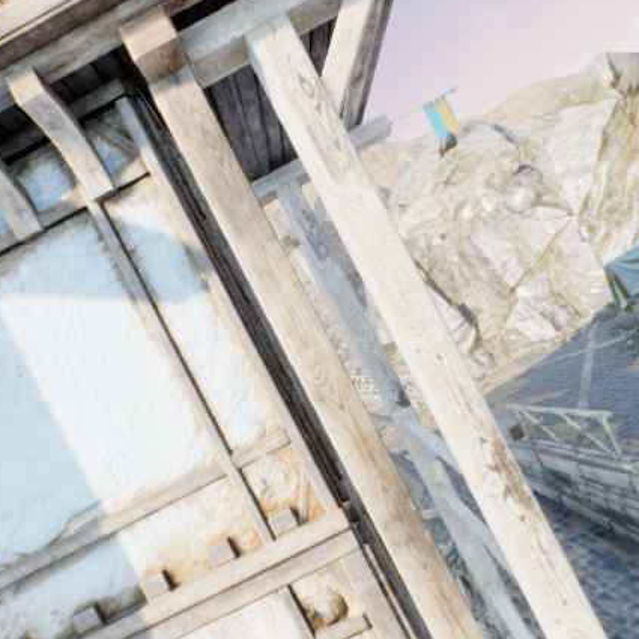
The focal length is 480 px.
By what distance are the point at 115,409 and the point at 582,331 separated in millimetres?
22035

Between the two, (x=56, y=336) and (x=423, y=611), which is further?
(x=56, y=336)

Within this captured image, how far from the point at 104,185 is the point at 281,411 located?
167 centimetres

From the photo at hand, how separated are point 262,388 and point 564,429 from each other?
39.2ft

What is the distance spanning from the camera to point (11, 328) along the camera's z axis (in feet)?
9.23

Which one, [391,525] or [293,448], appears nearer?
[391,525]

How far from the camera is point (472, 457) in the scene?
2682 mm

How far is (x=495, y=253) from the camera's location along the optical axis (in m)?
34.6

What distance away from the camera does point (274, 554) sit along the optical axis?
275 cm

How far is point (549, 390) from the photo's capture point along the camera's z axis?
16.0m

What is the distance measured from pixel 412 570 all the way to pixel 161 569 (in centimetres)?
149

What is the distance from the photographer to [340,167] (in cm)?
273

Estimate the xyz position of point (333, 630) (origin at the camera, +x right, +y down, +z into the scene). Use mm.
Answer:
(75, 1867, 2760)

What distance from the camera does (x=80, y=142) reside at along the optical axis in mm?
2678

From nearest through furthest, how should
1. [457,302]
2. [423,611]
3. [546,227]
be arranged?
[423,611]
[546,227]
[457,302]

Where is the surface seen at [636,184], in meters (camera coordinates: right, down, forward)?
(17.92, -7.55, 29.25)

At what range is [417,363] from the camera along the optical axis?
8.85 ft

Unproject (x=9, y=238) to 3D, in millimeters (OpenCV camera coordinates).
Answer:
(-1858, -478, 2804)

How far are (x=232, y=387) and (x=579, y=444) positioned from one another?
33.6ft

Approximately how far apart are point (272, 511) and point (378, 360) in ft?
9.38

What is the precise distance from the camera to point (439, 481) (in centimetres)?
538

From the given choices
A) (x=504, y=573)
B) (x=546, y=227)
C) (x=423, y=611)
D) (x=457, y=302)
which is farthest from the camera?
(x=457, y=302)

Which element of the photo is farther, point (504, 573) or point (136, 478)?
point (504, 573)
